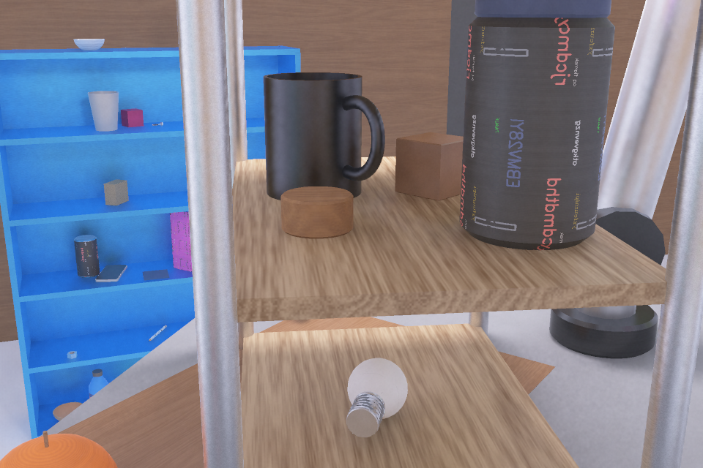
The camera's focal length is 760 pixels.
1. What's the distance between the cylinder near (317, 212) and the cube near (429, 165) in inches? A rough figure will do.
5 inches
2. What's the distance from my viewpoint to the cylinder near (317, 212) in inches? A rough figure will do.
19 inches
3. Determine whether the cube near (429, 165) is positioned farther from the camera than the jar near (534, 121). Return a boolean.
true
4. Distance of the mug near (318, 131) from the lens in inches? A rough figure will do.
22 inches
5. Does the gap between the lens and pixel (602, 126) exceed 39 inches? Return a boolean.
false
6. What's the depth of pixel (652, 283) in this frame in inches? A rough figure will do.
16 inches
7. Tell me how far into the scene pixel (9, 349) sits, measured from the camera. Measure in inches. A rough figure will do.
115 inches
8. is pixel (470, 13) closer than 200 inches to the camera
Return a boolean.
true
